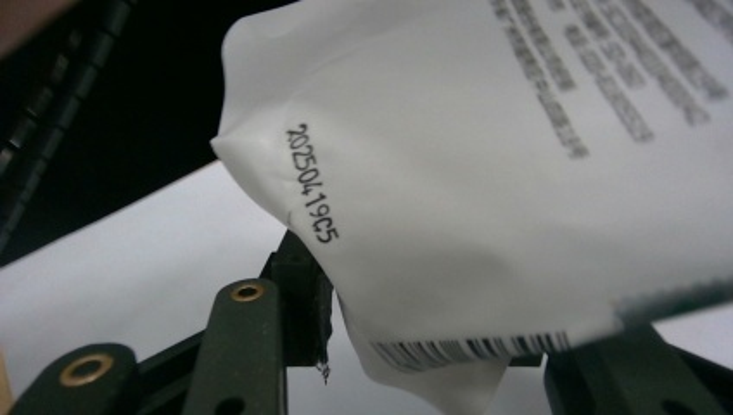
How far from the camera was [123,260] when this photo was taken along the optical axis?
11.04 inches

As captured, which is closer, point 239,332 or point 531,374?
point 239,332

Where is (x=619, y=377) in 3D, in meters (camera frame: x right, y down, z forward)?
(0.037, 0.025, 0.055)

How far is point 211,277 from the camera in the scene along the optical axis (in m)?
0.240

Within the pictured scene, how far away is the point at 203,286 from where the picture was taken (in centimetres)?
23.4

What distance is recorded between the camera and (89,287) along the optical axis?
0.259 m

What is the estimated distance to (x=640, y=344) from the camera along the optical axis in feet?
0.198

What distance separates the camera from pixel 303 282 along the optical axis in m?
0.082

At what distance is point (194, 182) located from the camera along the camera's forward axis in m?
0.376

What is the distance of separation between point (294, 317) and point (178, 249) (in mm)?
228

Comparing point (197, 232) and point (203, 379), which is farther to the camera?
point (197, 232)

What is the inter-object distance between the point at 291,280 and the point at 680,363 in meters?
0.070

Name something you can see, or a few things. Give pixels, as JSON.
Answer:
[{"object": "pouch", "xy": [313, 184]}]

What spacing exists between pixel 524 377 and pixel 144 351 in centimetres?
18.8

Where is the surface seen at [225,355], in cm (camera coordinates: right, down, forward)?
(-2.2, 2.4, 6.0)

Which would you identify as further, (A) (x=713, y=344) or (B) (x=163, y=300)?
(B) (x=163, y=300)

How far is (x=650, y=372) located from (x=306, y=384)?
139 mm

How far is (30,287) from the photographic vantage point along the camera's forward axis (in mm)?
274
